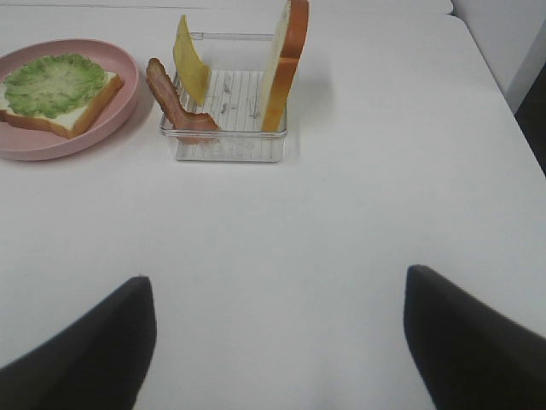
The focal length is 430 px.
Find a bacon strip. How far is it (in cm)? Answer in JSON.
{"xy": [182, 120], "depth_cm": 45.5}
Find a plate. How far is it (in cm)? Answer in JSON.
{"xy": [20, 144], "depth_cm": 48.6}
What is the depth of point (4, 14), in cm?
67.2
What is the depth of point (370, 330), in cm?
35.2
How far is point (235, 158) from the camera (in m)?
0.469
